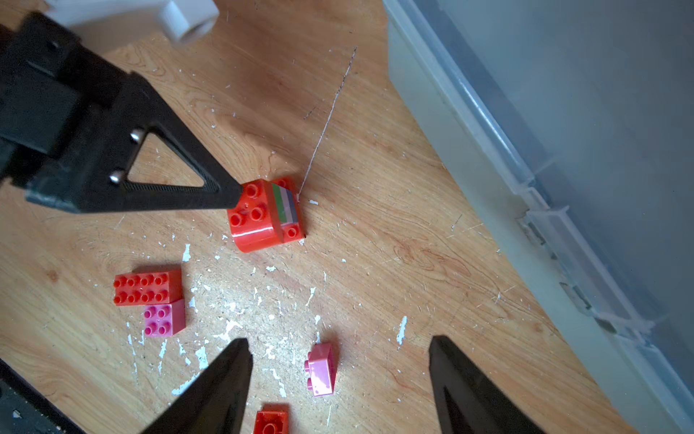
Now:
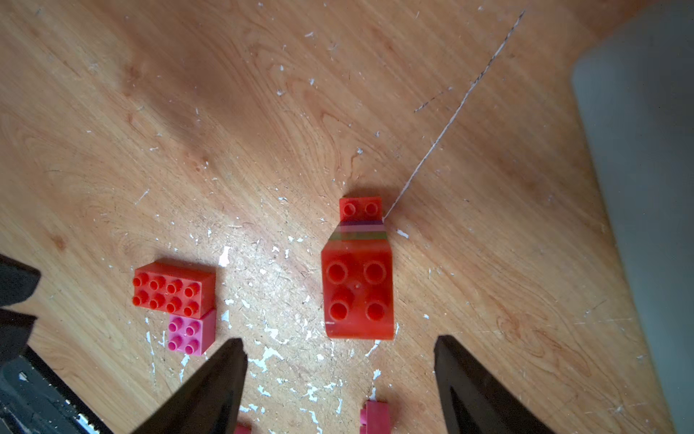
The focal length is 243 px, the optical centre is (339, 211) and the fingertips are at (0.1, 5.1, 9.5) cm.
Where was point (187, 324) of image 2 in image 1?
[159, 309]
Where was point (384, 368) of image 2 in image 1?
[322, 312]
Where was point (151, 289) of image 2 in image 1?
[129, 287]
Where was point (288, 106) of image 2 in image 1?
[220, 133]
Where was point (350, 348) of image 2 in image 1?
[293, 302]
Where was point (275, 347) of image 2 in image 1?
[235, 319]
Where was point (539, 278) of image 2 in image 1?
[413, 210]
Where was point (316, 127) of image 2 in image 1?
[241, 143]
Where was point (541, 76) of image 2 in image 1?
[376, 81]
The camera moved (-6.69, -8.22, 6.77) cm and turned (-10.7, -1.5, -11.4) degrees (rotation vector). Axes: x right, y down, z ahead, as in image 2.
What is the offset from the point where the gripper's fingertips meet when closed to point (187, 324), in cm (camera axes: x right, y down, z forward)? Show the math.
In image 1: (159, 309)
Lens distortion: small
Without the rotation = (159, 309) rotated by (10.7, 1.5, 11.4) degrees = (165, 225)
Shift in y = 225 - 324 = -99 px
Pixels from centre = 225 - 211 = 14 px
Depth = (focal length * move down - pixels from centre * move ahead) / shift = (243 * (-8.22) - 14 * 6.77) / (-99) = (-1997.46 - 94.78) / (-99) = -2092.24 / (-99) = 21.1 cm
Right of the camera ~ -13.2 cm
Down from the camera ~ 9.1 cm
Offset = (right, down, depth) - fingertips = (-13.2, 9.1, 21.1) - (0.1, 5.1, 9.5) = (-13.3, 4.0, 11.6) cm
If I closed now, would that point be between the fingertips? no
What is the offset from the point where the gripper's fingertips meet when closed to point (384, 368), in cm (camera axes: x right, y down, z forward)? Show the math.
In image 1: (322, 312)
Lens distortion: small
Without the rotation = (322, 312) rotated by (10.7, 1.5, 11.4) degrees = (315, 258)
Shift in y = 258 - 368 = -110 px
Pixels from centre = 258 - 211 = 47 px
Depth = (focal length * move down - pixels from centre * move ahead) / shift = (243 * (-8.22) - 47 * 6.77) / (-110) = (-1997.46 - 318.19) / (-110) = -2315.65 / (-110) = 21.1 cm
Right of the camera ~ 3.9 cm
Down from the camera ~ 12.7 cm
Offset = (right, down, depth) - fingertips = (3.9, 12.7, 21.1) - (0.1, 5.1, 9.5) = (3.8, 7.6, 11.6) cm
If I closed now, would that point be between the fingertips? no
